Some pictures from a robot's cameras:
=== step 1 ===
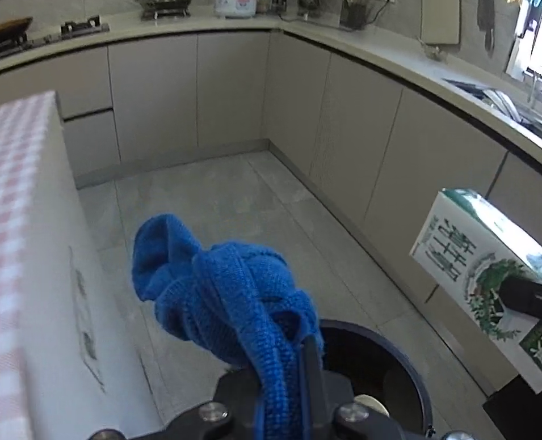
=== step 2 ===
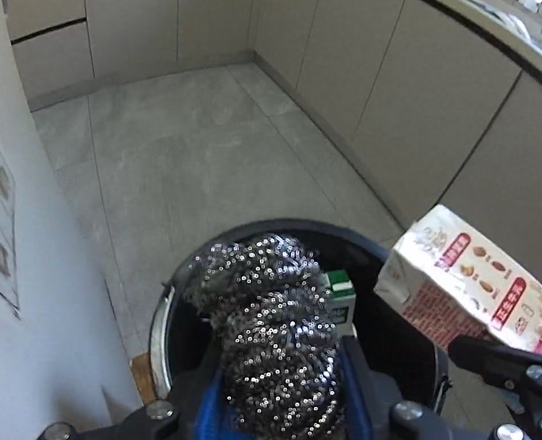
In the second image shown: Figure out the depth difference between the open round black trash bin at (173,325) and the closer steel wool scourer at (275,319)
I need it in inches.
5.8

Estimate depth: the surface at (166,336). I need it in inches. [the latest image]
9.2

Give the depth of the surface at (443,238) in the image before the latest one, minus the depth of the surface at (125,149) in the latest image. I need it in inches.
-43.7

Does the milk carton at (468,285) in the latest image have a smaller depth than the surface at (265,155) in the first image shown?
yes

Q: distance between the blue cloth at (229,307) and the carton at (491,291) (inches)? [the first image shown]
6.0

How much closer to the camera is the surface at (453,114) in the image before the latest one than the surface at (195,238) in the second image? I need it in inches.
7.8

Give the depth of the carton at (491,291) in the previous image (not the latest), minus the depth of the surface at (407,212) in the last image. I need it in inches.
-39.9

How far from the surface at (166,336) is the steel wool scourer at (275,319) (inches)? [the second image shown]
6.5

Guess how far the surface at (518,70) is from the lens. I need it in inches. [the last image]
24.7

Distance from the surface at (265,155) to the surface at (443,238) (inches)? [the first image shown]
76.6

